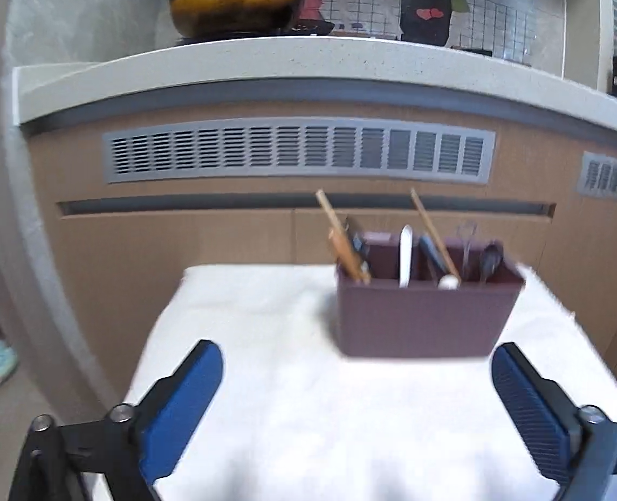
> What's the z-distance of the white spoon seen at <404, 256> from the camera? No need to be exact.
As far as I can tell, the white spoon seen at <404, 256> is 33cm from the camera.
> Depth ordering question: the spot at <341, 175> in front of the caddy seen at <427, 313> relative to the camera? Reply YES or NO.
NO.
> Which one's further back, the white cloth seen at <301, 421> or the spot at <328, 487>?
Measured from the camera, the farther of the white cloth seen at <301, 421> and the spot at <328, 487> is the white cloth seen at <301, 421>.
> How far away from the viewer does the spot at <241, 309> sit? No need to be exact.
The depth of the spot at <241, 309> is 41cm.
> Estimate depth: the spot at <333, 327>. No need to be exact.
The spot at <333, 327> is at a depth of 38cm.
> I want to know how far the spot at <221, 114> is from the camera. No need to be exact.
From the viewpoint of this photo, the spot at <221, 114> is 41cm away.
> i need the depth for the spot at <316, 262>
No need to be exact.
The picture puts the spot at <316, 262> at a depth of 51cm.
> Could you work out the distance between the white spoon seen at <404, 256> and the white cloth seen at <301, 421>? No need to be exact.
The real-world distance between the white spoon seen at <404, 256> and the white cloth seen at <301, 421> is approximately 19cm.
